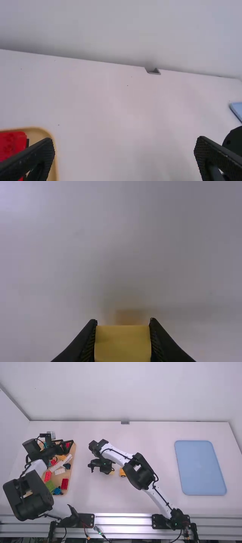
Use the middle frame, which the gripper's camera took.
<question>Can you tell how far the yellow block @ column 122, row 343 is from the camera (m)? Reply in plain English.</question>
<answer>The yellow block @ column 122, row 343 sits about 0.084 m away.</answer>
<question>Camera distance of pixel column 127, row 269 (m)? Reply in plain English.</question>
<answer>0.096 m from the camera.</answer>
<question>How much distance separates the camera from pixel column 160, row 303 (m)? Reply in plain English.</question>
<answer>Approximately 0.101 m.</answer>
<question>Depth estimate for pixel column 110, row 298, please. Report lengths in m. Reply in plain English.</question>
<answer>0.106 m or so.</answer>
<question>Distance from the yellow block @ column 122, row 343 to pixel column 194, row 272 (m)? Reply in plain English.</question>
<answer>approx 0.059 m</answer>
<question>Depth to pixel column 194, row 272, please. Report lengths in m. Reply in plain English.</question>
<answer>It's roughly 0.089 m from the lens.</answer>
